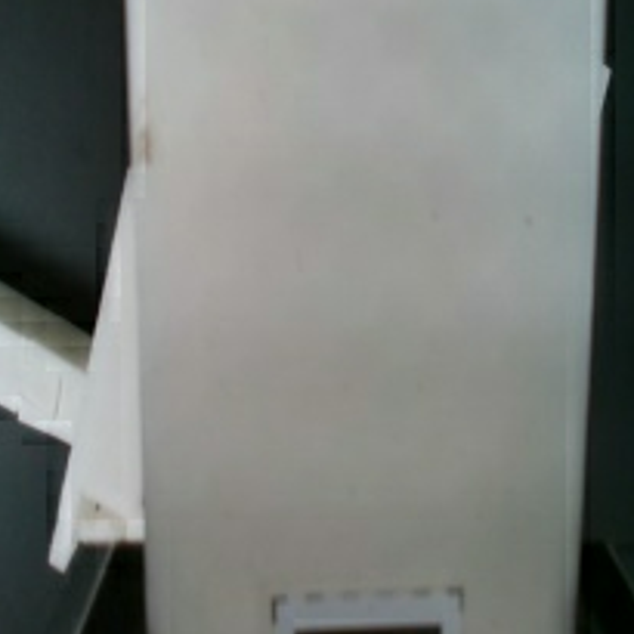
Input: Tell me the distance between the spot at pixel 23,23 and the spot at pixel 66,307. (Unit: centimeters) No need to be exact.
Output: about 8 centimeters
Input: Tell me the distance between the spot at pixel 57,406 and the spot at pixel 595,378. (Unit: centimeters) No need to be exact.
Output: about 27 centimeters
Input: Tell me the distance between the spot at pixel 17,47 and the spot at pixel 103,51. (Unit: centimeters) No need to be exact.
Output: about 4 centimeters
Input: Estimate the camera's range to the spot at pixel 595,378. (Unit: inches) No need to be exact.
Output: about 11 inches
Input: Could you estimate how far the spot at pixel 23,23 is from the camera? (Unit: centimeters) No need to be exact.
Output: about 23 centimeters
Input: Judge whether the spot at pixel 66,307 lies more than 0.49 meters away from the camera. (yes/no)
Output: no
